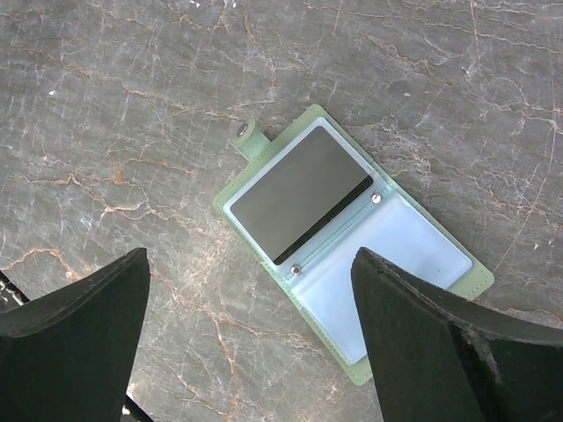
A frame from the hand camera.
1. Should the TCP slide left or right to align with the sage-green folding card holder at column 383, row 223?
right
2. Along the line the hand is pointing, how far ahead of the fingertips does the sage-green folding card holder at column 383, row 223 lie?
6.4 centimetres
